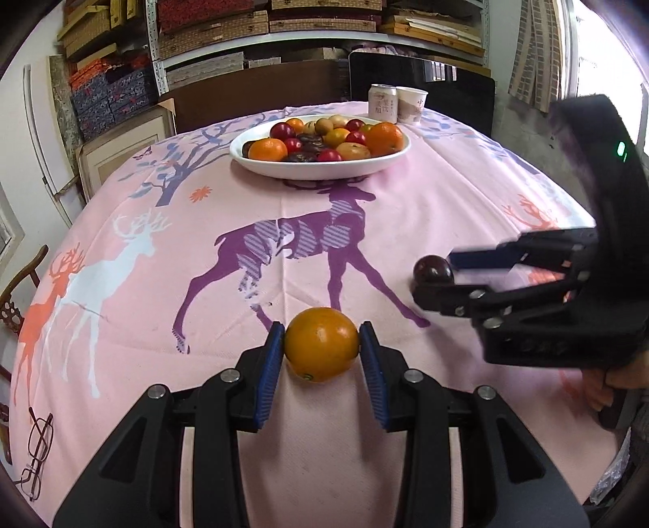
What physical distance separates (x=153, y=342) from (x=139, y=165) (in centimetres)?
48.8

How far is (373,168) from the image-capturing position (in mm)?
257

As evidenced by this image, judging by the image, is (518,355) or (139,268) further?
(139,268)

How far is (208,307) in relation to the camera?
0.551ft

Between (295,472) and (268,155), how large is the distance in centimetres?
29.2

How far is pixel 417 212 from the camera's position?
0.237 metres

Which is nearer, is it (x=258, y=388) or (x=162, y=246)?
(x=258, y=388)

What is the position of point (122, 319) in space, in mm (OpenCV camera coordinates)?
(-164, 43, 155)

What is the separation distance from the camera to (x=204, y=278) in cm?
18.7

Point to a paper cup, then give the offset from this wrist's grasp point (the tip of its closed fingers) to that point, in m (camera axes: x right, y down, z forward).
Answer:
(412, 104), offset (0.197, -0.384, 0.297)

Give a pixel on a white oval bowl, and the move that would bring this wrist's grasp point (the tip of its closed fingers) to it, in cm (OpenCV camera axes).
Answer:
(320,173), offset (0.0, -13.3, 11.6)

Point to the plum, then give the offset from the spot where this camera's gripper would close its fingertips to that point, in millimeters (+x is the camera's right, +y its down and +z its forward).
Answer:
(432, 267), offset (75, -35, 26)

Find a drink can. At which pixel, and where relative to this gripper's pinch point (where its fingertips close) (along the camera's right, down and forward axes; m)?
(382, 103), offset (0.129, -0.375, 0.296)

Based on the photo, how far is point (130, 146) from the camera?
2.806 feet

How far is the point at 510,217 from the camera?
227 mm

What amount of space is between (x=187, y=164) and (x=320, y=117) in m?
0.255

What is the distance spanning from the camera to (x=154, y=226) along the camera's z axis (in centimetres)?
24.4

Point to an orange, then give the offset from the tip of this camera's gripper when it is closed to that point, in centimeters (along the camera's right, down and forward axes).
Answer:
(321, 343), offset (0.0, -0.1, -2.3)

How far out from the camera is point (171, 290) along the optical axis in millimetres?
179

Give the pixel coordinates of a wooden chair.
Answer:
[32, 263]

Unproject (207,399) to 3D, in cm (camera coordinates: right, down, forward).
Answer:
(-3.5, 4.1, 6.3)

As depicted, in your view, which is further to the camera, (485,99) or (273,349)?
(485,99)

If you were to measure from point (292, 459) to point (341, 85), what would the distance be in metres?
1.348
